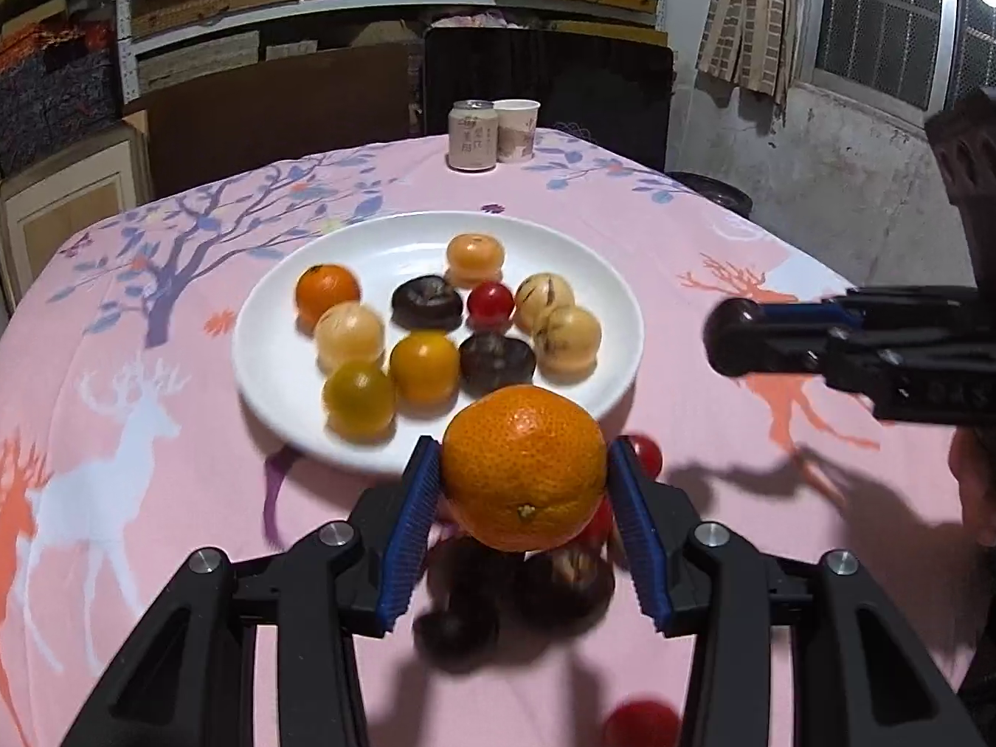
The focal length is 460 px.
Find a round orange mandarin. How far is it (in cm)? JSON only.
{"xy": [524, 466], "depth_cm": 10.5}
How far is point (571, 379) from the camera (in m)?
0.267
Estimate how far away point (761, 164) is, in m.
1.427
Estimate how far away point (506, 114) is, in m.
0.562
